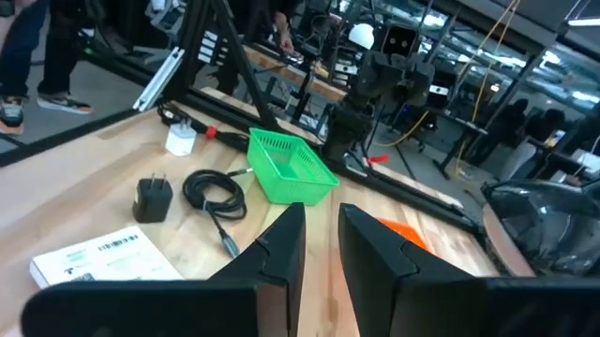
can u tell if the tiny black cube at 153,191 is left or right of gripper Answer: left
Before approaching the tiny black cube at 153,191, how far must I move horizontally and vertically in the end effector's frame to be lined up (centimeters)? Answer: left 16 cm, down 8 cm
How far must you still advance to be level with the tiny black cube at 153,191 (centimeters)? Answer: about 19 cm
